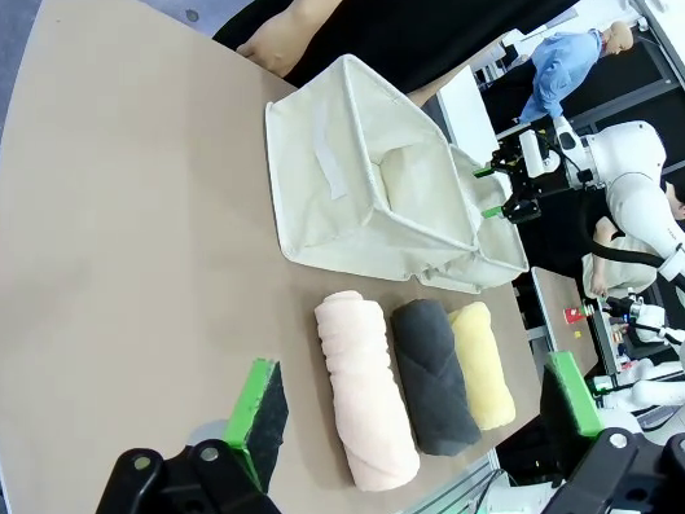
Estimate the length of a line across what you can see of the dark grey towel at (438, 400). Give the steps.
Physical size ≈ 20.9 cm
Edges: (411, 302), (453, 454)
Apparent size = √((453 - 411)² + (454 - 302)²) = 158 px
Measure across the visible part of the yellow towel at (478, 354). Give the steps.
Physical size ≈ 21.0 cm
Edges: (465, 305), (498, 427)
Apparent size = √((498 - 465)² + (427 - 305)²) = 126 px
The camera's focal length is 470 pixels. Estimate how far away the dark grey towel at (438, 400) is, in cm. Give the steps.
Distance = focal length × physical size / apparent size = 470 × 20.9 / 158 = 62.2 cm
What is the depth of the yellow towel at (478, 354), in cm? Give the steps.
Distance = focal length × physical size / apparent size = 470 × 21.0 / 126 = 78.3 cm
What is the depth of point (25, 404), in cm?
21.7
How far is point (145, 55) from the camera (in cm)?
41.2
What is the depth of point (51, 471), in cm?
21.3
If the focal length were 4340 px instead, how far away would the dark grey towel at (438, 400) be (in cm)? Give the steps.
Distance = focal length × physical size / apparent size = 4340 × 20.9 / 158 = 574.1 cm
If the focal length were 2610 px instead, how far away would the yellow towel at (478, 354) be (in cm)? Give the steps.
Distance = focal length × physical size / apparent size = 2610 × 21.0 / 126 = 435.0 cm
